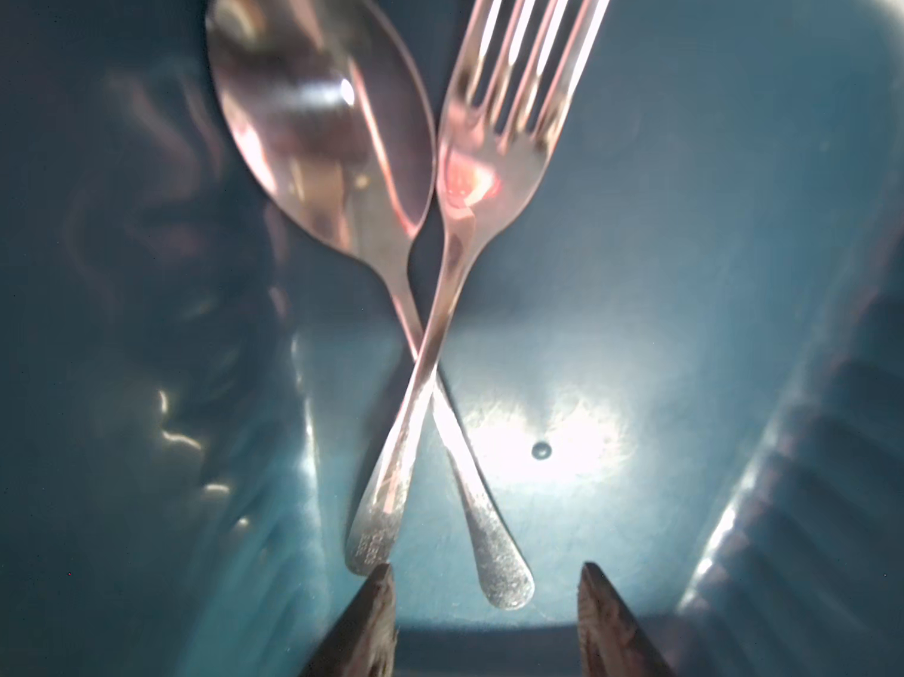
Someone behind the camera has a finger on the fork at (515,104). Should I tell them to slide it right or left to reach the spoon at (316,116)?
left
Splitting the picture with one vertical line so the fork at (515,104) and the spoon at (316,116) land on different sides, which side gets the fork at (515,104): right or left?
right
